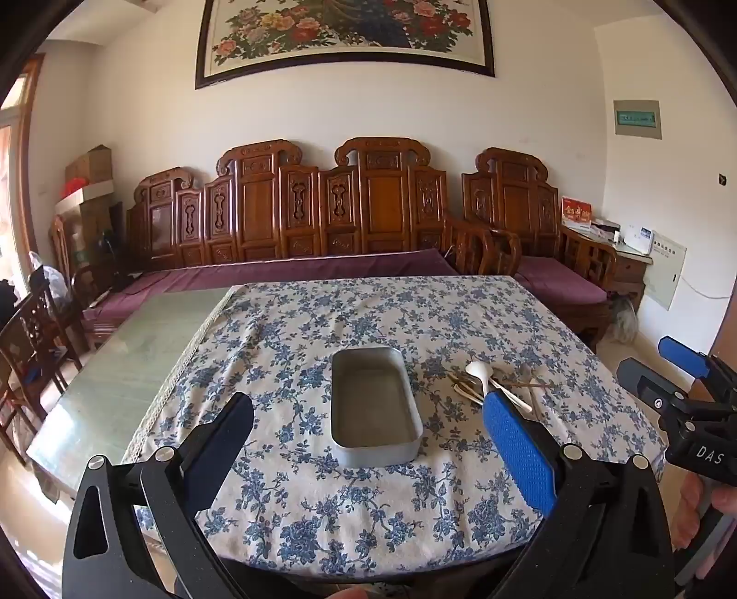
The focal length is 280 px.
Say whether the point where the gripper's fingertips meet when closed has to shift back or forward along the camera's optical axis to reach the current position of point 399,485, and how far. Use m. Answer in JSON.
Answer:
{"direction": "forward", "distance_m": 0.194}

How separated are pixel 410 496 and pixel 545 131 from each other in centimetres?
205.0

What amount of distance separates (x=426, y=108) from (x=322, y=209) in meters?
0.85

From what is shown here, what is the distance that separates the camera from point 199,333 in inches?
25.14

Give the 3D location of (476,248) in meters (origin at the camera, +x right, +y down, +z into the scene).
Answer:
(0.457, -0.277, 1.120)

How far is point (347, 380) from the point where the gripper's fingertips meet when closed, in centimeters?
38.9

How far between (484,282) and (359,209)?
0.84 metres

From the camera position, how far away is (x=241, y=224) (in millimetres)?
1447

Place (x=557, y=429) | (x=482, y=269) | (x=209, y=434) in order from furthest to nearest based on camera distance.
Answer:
1. (x=482, y=269)
2. (x=557, y=429)
3. (x=209, y=434)

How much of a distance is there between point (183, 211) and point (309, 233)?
84.8 cm

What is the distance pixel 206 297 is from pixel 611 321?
2113 mm

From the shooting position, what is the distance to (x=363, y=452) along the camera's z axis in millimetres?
331

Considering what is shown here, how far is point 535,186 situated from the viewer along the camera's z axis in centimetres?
142.0

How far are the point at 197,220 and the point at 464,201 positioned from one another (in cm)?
157.8

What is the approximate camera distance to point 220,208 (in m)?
1.41

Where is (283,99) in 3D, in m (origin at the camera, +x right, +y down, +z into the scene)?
(-0.482, -1.213, 1.215)

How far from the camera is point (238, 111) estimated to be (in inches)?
47.83

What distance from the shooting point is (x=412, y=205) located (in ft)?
4.79

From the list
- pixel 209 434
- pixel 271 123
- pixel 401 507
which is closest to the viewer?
pixel 209 434

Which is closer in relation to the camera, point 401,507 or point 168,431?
point 401,507

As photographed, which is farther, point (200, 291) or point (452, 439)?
point (200, 291)

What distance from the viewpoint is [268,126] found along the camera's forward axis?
1283 millimetres

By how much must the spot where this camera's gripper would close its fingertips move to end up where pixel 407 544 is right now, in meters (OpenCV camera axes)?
(0.047, 0.238, 0.120)

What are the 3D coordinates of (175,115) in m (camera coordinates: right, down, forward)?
(-1.227, -1.259, 1.147)

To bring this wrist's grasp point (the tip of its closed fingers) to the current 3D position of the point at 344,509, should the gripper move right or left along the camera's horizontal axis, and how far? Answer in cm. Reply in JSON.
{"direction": "left", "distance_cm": 2.9}

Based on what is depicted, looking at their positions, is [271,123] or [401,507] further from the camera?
[271,123]

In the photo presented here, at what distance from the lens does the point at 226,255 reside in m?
1.49
